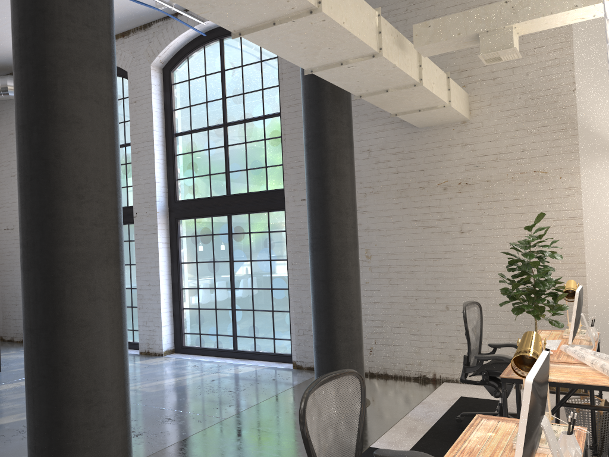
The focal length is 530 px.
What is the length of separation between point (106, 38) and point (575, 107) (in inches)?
183

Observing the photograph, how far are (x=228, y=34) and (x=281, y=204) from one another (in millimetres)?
2796

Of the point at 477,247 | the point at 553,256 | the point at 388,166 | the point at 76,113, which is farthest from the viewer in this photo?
the point at 388,166

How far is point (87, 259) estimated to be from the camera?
2718 mm

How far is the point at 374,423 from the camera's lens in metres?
4.87

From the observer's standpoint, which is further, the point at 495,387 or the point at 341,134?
the point at 341,134

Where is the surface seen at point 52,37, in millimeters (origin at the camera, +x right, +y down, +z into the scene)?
(-1284, -1013, 2688)

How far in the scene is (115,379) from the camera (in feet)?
9.21

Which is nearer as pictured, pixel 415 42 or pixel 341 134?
pixel 415 42

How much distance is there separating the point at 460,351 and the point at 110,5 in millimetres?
4983

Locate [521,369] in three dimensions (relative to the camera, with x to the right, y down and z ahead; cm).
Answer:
(97, 59, 234)

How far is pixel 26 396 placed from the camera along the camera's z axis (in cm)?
275

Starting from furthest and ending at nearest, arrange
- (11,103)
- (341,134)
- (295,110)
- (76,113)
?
(11,103), (295,110), (341,134), (76,113)

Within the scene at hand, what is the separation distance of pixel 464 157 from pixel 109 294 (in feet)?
14.7

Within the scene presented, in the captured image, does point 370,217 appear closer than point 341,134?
No

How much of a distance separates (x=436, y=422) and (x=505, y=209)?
2440 mm

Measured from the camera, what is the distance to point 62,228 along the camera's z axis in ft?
8.77

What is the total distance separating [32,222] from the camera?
2688 millimetres

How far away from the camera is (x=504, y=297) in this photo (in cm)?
581

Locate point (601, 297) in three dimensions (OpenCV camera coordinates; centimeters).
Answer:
(300, 62, 533)

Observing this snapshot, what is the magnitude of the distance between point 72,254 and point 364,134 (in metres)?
4.62

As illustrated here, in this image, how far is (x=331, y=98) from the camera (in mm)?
5344

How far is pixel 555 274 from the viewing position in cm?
554
